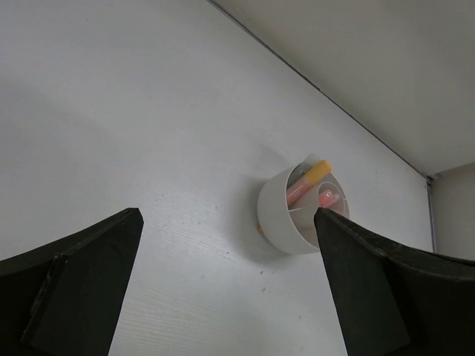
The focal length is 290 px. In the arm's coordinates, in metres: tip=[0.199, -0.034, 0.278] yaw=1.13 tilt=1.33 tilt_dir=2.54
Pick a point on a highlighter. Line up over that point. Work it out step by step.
Highlighter: pixel (319, 170)
Spot straight below the gripper: (119, 265)
Offset right in the image ≈ 0.247 m
Offset up in the image ≈ 0.141 m
Image right, in the arm's axes = (cos(yaw), sin(yaw)) = (cos(1.13), sin(1.13)) = (0.427, 0.904)
Image up, in the arm's axes = (-sin(yaw), cos(yaw)) = (-0.904, 0.427)
Move = offset right × image right + offset up × image up = 0.247 × (0.427, 0.904) + 0.141 × (-0.904, 0.427) = (-0.022, 0.283) m
New position = tip + move = (0.199, -0.034) + (-0.022, 0.283) = (0.177, 0.249) m
Distance to move = √((-0.022)² + 0.283²) = 0.284 m
Lined up before moving (within 0.02 m)? 0.284 ≥ 0.02, so no
